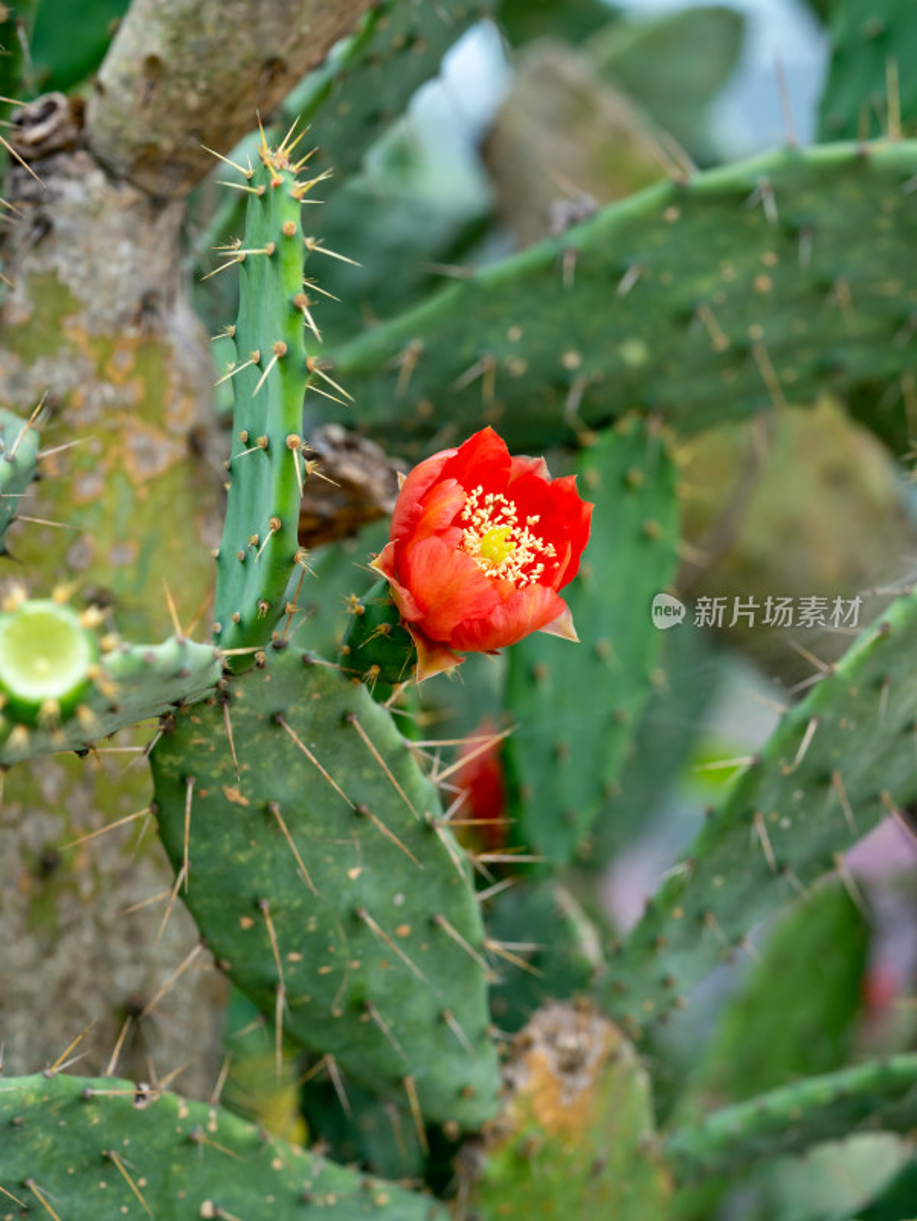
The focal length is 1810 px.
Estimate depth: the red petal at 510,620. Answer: 40.9 centimeters
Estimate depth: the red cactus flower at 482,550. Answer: 41.8 centimeters
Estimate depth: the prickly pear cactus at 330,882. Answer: 47.6 centimeters
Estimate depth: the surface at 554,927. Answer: 65.5 centimeters
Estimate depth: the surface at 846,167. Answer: 64.3 centimeters
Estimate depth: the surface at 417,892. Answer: 48.8 centimeters
